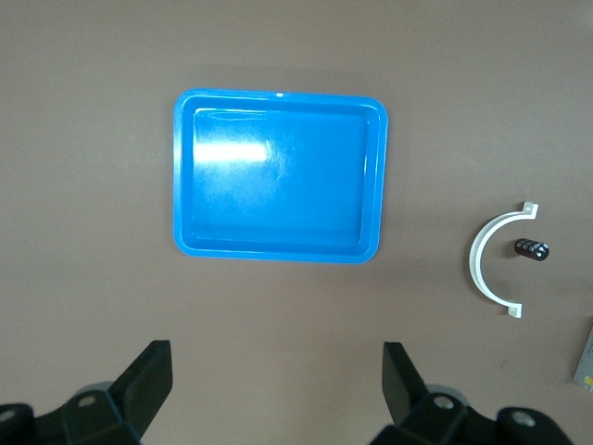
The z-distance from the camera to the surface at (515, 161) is 0.600 m.
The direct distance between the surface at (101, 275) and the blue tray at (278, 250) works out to 0.311 m.
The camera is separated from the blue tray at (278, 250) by 0.595 m.
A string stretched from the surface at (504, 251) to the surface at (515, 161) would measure 0.155 m.
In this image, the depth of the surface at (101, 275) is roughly 0.616 m.
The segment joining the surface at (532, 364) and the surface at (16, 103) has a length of 0.995 m.
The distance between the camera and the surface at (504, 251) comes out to 0.621 m.
